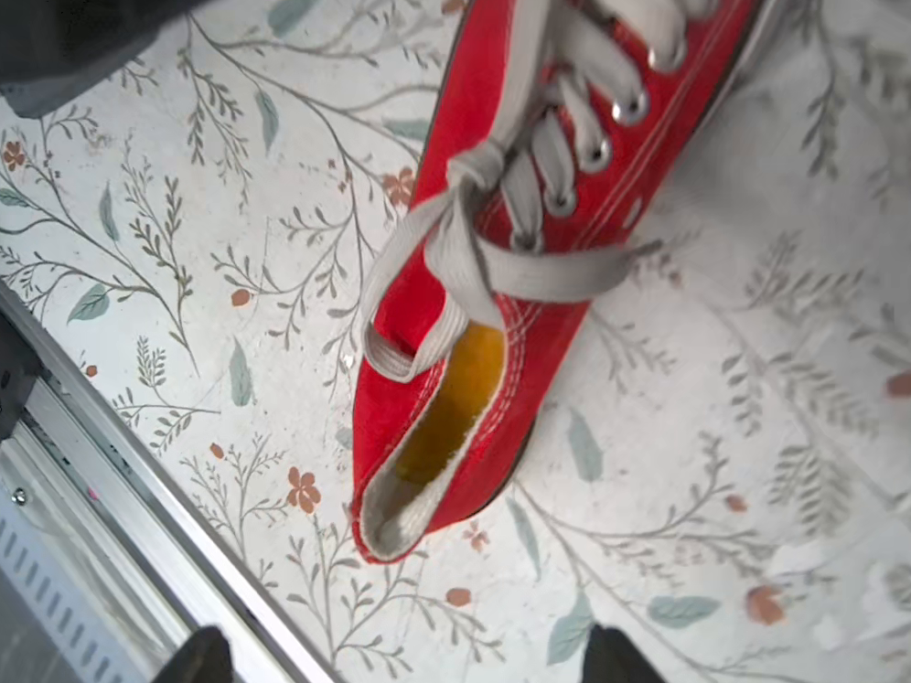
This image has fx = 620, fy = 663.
Prompt: After a left-right mirror of this image, would the red canvas shoe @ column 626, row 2 sit in the left or right half?
Response: Left.

Prompt: A tray lid slides in from the camera's right side. Which is hidden last: the red canvas shoe or the yellow fuzzy insole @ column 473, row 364?
Response: The yellow fuzzy insole.

